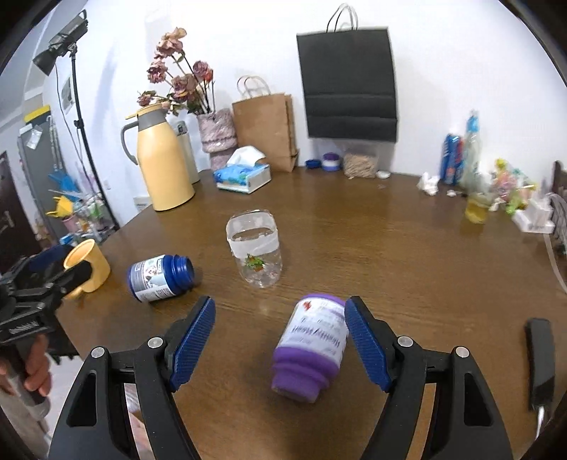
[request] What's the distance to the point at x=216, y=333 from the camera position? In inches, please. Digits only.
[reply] 10
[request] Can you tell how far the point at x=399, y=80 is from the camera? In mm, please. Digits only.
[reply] 444
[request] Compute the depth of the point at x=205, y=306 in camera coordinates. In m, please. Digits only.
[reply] 0.10
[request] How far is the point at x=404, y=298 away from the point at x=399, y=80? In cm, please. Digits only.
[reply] 62
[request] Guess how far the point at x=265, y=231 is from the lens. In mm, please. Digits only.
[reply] 264
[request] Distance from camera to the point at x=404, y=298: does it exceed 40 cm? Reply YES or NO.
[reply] NO
